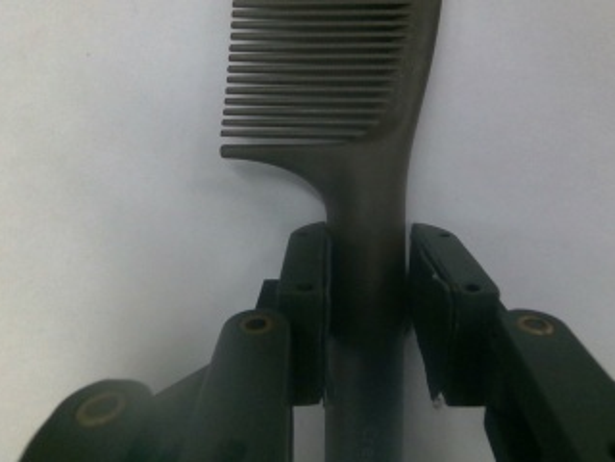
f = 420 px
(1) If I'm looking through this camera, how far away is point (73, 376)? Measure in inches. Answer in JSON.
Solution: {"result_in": 4.8}
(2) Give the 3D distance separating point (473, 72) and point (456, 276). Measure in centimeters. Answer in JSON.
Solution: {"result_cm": 6.1}
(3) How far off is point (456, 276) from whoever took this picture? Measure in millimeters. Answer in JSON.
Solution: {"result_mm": 73}
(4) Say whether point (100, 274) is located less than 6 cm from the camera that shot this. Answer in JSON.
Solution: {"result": false}
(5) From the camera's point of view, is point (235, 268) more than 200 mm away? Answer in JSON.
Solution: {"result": false}
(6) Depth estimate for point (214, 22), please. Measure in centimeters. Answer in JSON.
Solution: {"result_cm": 11.2}
